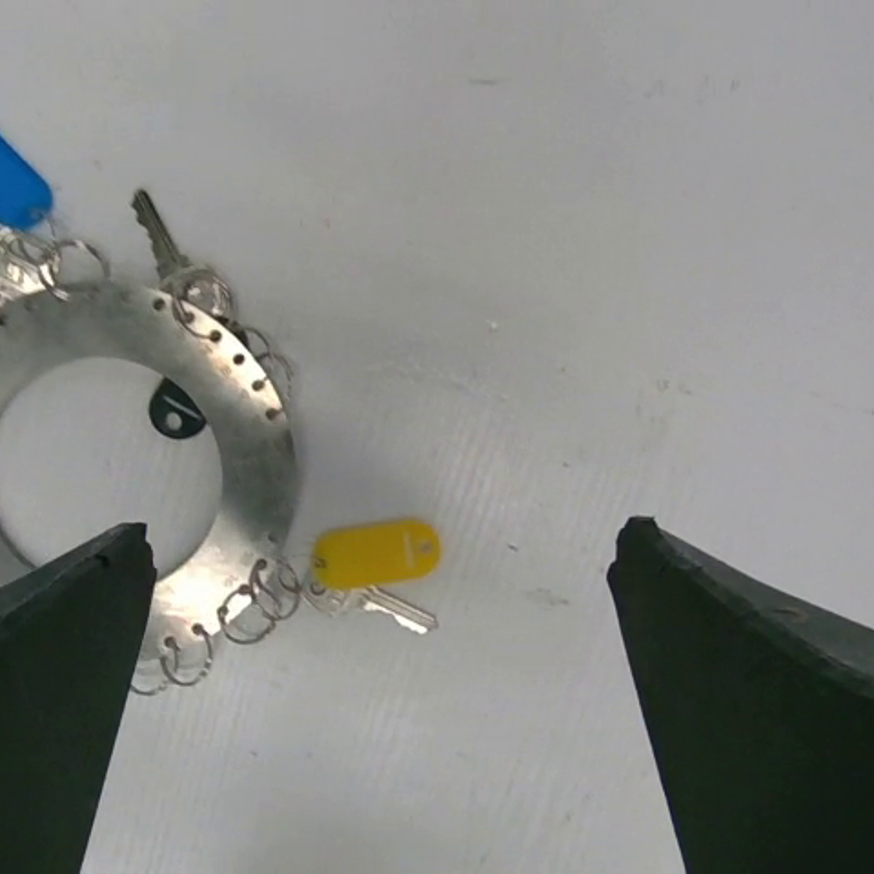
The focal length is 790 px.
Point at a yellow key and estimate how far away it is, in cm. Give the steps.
Pixel: (379, 554)
Edge pixels: (314, 564), (440, 544)
Apparent size = sqrt((440 - 314)^2 + (564 - 544)^2) = 128 px
Physical size: about 4.8 cm
Distance = focal length * physical size / apparent size = 790 * 4.8 / 128 = 29.6 cm
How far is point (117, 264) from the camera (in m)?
0.286
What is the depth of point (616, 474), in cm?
30.7
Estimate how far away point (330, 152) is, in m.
0.290
